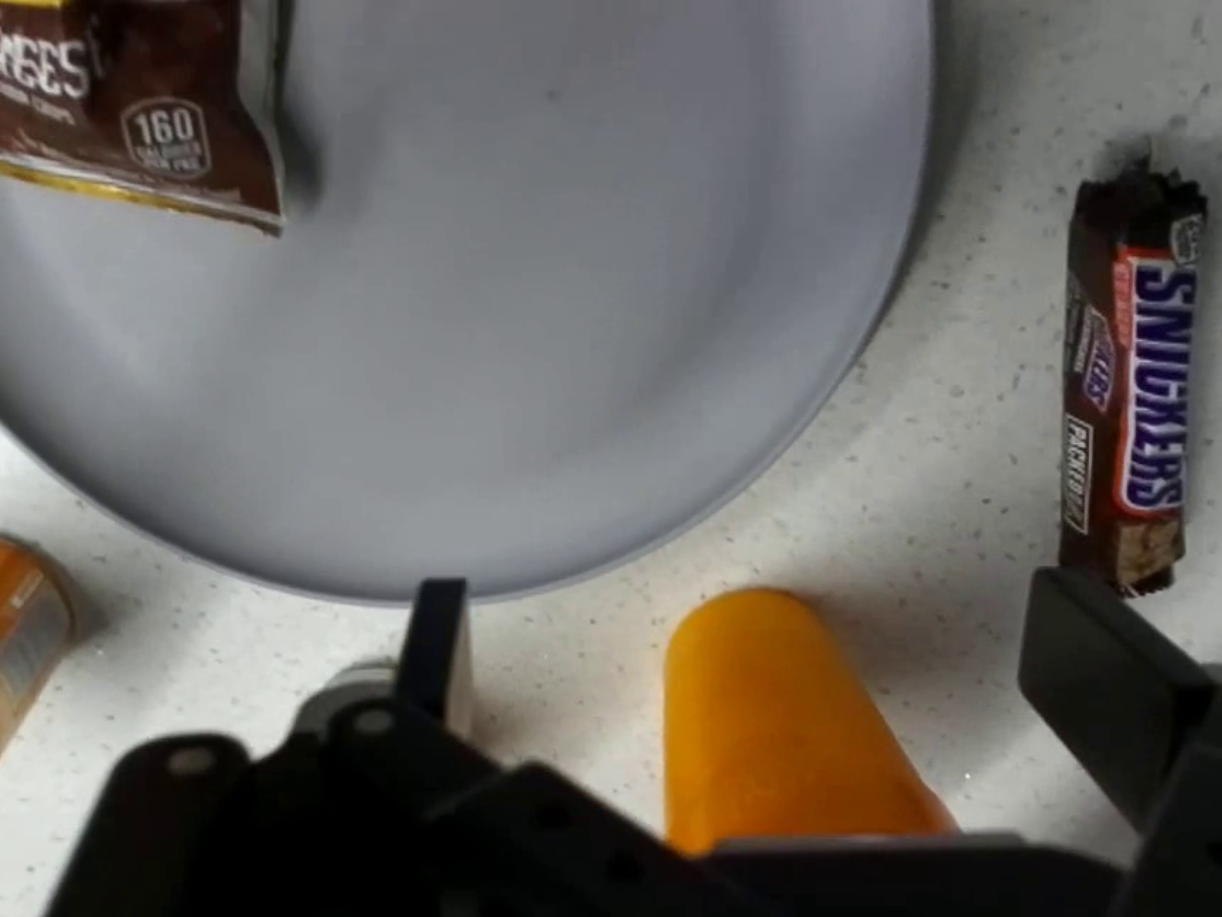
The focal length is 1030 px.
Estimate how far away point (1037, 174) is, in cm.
27.3
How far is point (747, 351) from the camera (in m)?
0.289
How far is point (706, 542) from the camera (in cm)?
32.8
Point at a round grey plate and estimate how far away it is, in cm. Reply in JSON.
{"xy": [466, 384], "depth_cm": 29.5}
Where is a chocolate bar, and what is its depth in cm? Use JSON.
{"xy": [1139, 210], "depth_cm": 25.2}
